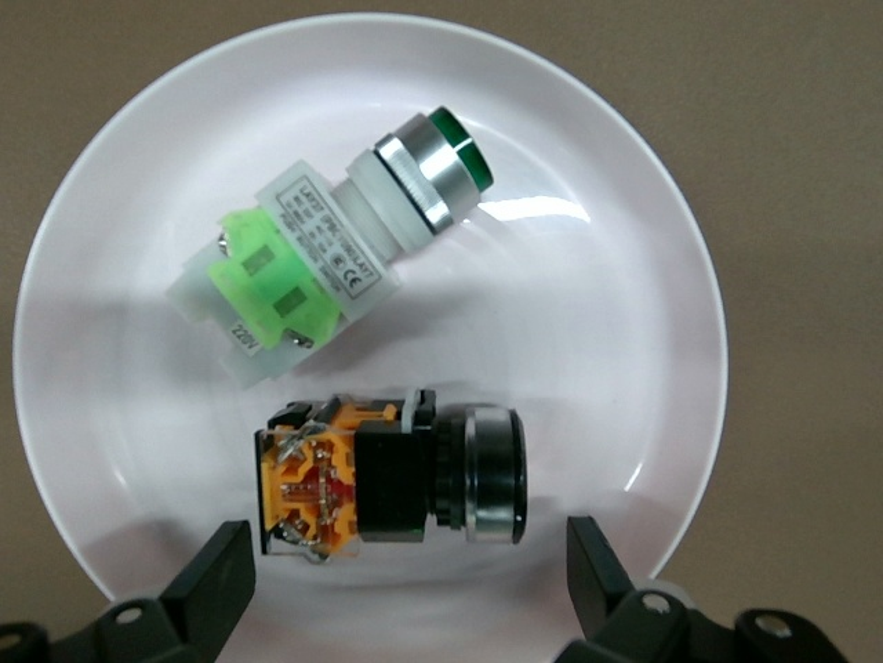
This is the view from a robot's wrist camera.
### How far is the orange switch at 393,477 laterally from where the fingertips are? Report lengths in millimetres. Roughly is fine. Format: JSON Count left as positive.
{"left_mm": 2}

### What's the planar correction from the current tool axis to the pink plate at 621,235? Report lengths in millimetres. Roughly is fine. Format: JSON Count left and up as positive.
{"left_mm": -59, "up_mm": 88}

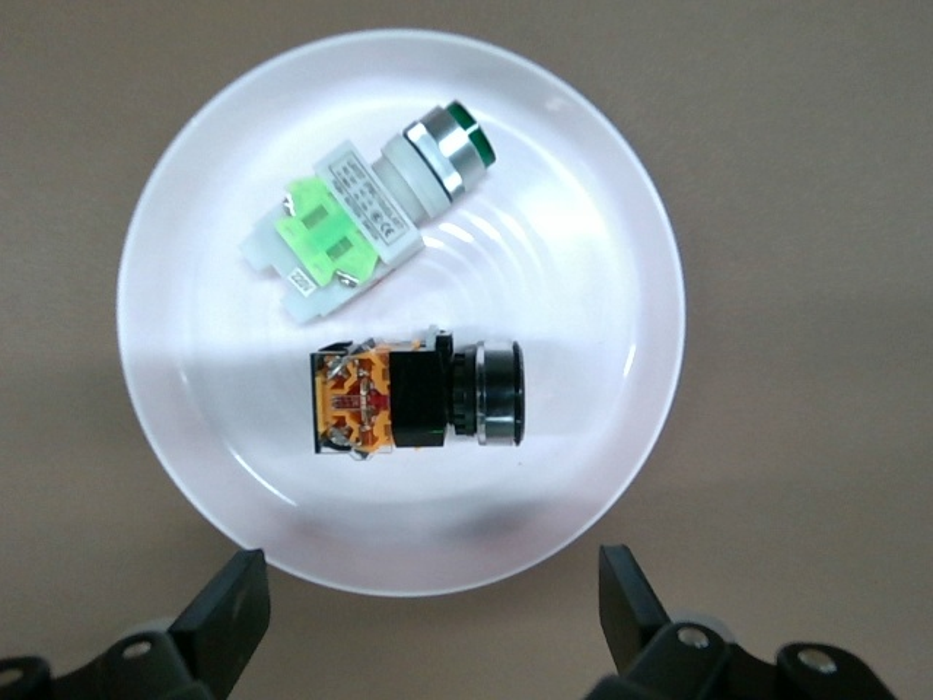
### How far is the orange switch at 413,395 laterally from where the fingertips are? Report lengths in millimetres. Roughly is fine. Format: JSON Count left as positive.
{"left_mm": 7}

